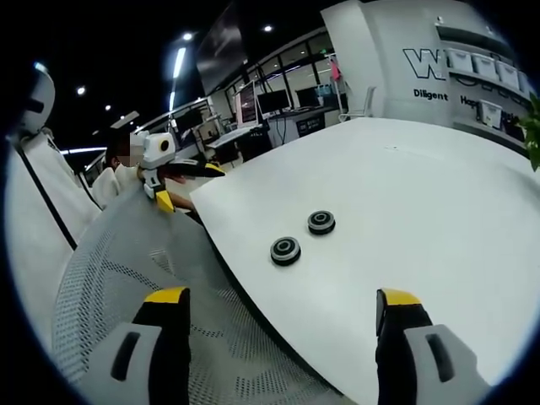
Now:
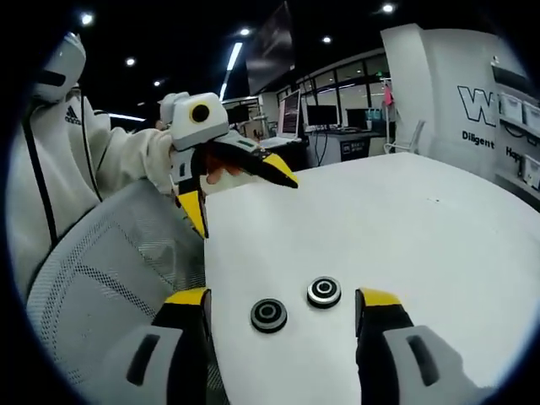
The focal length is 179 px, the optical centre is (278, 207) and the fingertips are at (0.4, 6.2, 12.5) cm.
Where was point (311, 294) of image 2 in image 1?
[312, 224]
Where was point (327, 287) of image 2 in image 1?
[323, 216]
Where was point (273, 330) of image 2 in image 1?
[291, 261]
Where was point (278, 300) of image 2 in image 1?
[290, 236]
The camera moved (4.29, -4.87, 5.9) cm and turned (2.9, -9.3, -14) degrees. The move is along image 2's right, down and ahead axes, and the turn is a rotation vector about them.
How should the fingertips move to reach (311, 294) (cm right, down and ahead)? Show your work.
Match in image 1: (312, 224)
Lens distortion: too large to triangulate
Depth by eye ≈ 19.4 cm
Right of the camera ≈ 4.0 cm
Down from the camera ≈ 10.5 cm
From the fingertips = (right, down, depth) - fingertips = (4.0, 10.5, 19.4) - (0.4, 6.2, 12.5) = (3.6, 4.3, 6.9) cm
Between the fingers? no
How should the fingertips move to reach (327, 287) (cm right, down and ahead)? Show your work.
Match in image 1: (323, 216)
Lens distortion: too large to triangulate
Depth by eye ≈ 19.8 cm
Right of the camera ≈ 6.1 cm
Down from the camera ≈ 9.8 cm
From the fingertips = (right, down, depth) - fingertips = (6.1, 9.8, 19.8) - (0.4, 6.2, 12.5) = (5.7, 3.6, 7.3) cm
Between the fingers? no
